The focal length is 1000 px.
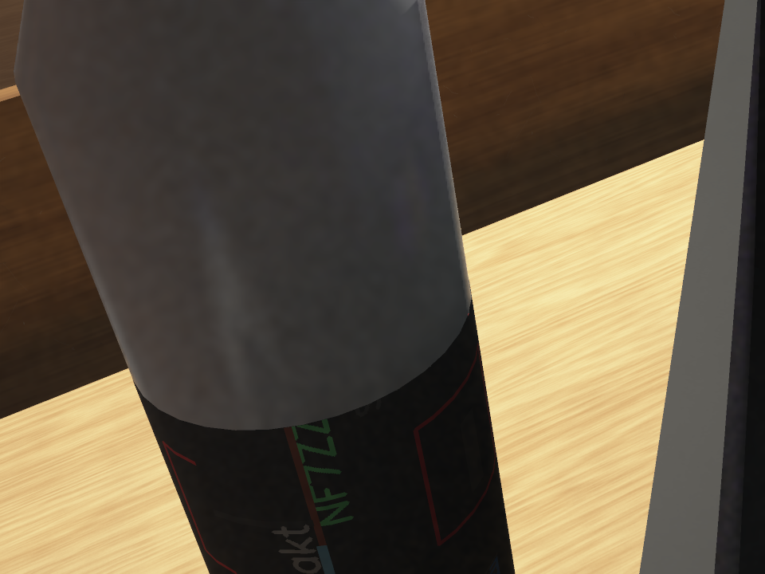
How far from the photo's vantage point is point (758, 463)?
15.32 inches

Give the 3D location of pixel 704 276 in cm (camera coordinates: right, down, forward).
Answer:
(6.8, -0.2, 21.1)

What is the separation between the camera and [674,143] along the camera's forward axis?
70.0cm

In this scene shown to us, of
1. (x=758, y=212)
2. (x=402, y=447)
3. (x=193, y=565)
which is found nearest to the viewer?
(x=402, y=447)

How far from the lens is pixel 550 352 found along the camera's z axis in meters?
0.48

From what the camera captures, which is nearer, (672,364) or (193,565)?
(672,364)

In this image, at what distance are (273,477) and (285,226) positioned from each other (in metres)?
0.07

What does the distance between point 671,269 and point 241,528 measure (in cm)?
33.8

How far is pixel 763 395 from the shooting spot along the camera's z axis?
421 millimetres

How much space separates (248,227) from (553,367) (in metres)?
0.30

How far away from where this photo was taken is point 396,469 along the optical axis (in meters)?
0.23

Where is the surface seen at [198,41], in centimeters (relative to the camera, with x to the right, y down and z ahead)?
(-3.2, -4.3, 17.5)

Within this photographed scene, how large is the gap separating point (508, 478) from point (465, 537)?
15.8cm

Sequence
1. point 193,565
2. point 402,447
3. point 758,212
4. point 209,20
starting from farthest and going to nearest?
1. point 758,212
2. point 193,565
3. point 402,447
4. point 209,20

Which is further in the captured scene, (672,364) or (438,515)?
(438,515)

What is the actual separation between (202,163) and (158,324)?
0.04 metres

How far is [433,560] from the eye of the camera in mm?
250

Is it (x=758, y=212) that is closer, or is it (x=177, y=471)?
(x=177, y=471)

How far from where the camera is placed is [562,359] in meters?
0.47

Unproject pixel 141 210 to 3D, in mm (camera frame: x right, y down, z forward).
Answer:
(-46, -15, 192)

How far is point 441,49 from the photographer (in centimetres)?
59.2

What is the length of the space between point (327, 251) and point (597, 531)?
22.7 centimetres

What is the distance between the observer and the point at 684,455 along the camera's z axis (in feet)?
0.55
